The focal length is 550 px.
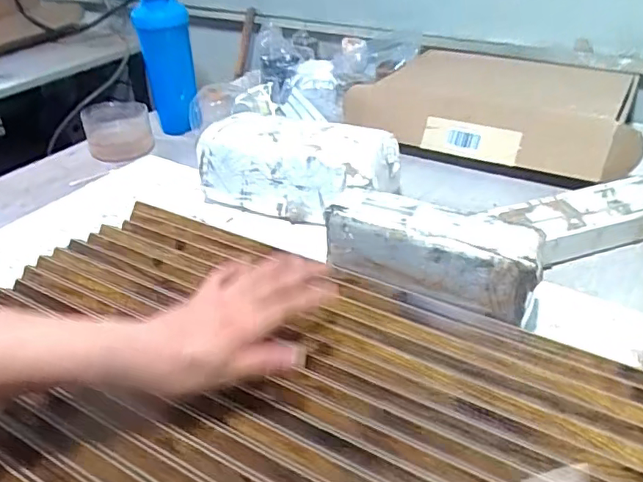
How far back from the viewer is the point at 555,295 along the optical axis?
0.605 metres

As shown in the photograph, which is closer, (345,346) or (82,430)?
(82,430)

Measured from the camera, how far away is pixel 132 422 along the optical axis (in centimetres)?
42.1

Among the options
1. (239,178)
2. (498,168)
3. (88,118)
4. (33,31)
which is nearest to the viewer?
(239,178)

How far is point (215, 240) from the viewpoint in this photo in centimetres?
63.7

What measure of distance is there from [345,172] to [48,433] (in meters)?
0.413

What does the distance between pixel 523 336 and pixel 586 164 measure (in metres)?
0.392

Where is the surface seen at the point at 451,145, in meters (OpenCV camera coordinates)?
(0.205, -0.149, 0.871)

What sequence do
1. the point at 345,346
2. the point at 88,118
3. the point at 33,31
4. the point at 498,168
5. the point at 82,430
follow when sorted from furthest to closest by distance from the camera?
1. the point at 33,31
2. the point at 88,118
3. the point at 498,168
4. the point at 345,346
5. the point at 82,430

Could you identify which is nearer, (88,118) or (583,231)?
(583,231)

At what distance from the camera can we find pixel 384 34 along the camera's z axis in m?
1.372

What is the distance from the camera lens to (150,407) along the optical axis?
0.428 m

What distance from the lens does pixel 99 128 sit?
3.216 ft

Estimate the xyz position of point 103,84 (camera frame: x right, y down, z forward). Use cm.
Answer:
(-78.1, -55.8, 198.2)

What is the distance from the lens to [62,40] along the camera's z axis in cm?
211.3

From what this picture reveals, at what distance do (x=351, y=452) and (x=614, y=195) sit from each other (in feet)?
1.646

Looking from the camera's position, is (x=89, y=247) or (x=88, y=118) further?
(x=88, y=118)

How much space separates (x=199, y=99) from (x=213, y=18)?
0.936m

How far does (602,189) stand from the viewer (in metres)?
0.708

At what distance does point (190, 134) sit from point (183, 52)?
0.148 metres

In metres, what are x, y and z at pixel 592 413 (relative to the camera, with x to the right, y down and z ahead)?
(0.205, 0.130, 0.419)

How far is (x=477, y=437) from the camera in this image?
0.403 meters

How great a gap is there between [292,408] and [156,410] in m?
0.105
